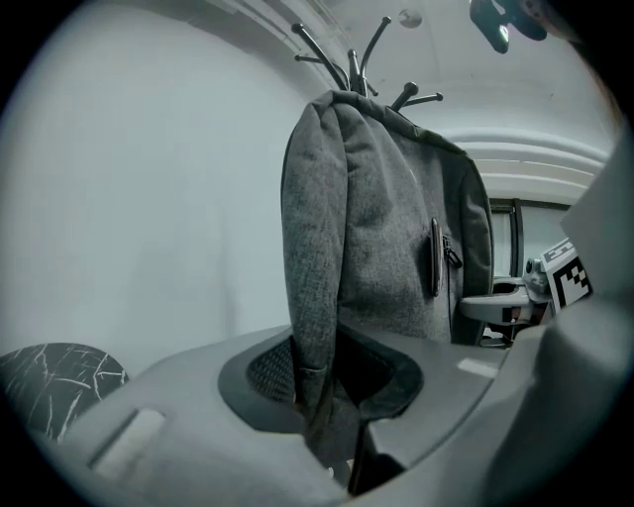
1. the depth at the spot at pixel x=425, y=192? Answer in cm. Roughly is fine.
Approximately 16 centimetres.
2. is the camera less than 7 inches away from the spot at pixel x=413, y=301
Yes
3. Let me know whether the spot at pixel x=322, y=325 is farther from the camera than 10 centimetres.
No
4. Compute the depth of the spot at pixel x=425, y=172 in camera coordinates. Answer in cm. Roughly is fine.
It's about 16 centimetres away.
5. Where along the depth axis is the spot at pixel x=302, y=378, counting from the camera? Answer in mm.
Looks like 82 millimetres.
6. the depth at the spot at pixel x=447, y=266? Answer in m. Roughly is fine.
0.16 metres.
